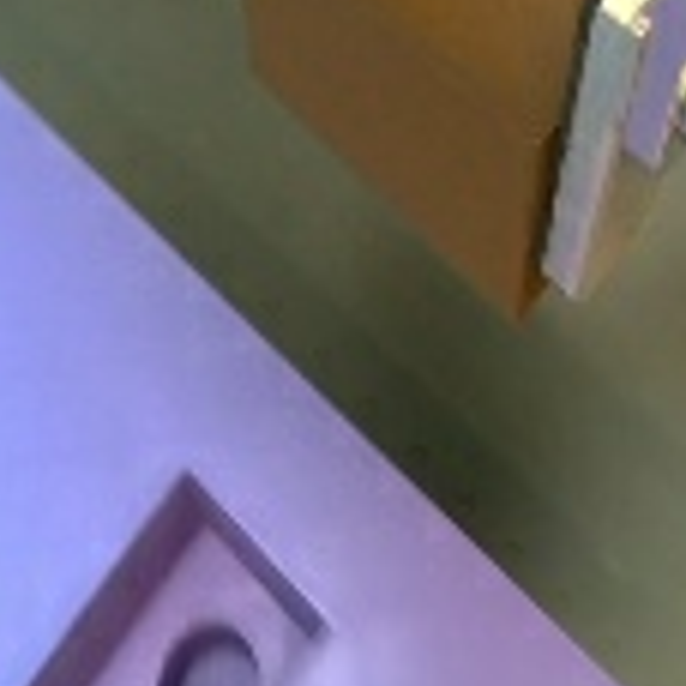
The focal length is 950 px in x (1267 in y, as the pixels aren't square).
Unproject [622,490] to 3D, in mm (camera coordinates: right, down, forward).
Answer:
(65, 25, 219)

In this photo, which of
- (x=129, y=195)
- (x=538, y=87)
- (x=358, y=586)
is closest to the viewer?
(x=538, y=87)

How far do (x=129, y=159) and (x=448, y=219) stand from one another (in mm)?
143

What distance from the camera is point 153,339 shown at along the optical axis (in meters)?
0.179

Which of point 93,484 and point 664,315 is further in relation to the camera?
point 664,315

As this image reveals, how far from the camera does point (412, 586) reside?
0.519ft

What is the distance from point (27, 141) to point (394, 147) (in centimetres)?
9.0

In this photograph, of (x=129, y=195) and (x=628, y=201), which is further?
(x=129, y=195)

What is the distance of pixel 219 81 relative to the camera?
10.80 inches

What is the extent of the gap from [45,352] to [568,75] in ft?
0.349

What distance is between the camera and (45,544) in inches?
6.52

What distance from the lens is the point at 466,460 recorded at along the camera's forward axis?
0.224 metres

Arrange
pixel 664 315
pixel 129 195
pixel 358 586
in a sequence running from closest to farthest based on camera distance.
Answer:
1. pixel 358 586
2. pixel 664 315
3. pixel 129 195

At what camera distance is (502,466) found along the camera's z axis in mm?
223

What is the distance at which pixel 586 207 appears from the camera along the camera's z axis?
0.416 ft

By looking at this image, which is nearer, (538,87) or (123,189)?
(538,87)

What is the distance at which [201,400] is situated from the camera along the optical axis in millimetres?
174

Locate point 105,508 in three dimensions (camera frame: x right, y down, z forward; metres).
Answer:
(-0.042, 0.022, 0.167)

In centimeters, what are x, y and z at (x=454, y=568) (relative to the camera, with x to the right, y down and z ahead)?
(1.9, 2.8, 15.9)

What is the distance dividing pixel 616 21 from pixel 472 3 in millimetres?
33

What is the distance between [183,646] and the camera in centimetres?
18.2

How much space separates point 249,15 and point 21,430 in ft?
0.231

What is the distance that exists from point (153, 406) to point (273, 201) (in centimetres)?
9.2
